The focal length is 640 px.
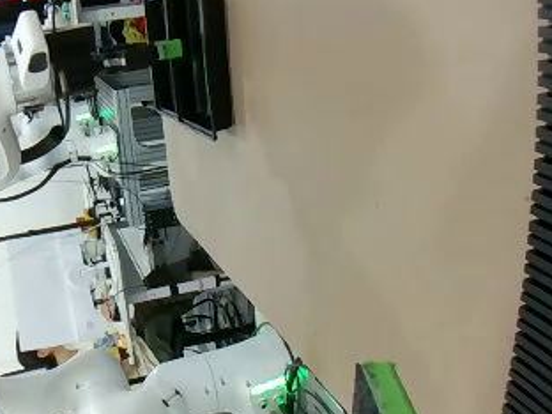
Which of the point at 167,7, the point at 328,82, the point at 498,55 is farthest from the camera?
the point at 167,7

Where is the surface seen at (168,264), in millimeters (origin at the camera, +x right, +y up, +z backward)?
(-550, -297, -3263)

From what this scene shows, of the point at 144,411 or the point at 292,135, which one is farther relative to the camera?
the point at 144,411

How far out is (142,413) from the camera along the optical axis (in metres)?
0.98

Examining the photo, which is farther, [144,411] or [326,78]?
[144,411]

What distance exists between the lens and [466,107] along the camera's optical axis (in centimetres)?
36.9

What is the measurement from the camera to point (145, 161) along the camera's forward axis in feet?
8.75

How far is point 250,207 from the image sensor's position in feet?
2.52

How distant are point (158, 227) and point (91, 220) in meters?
0.32

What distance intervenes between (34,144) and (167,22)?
25.1 centimetres

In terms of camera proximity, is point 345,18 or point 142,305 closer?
point 345,18

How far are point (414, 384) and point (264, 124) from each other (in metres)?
0.32

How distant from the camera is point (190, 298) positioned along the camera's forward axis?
9.587 ft

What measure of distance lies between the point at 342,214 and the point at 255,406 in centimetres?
65.2

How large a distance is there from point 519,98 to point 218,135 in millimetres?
539

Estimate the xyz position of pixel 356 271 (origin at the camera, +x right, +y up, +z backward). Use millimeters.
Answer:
(69, -54, -541)

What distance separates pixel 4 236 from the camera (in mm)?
2746

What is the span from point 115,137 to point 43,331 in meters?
0.87

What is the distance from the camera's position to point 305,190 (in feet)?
1.99

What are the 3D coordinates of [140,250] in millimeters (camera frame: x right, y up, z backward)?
(-696, -224, -3250)

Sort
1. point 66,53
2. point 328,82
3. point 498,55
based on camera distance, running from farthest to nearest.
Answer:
point 66,53 > point 328,82 > point 498,55

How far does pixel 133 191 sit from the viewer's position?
266.5cm

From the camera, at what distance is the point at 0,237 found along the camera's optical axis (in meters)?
2.76
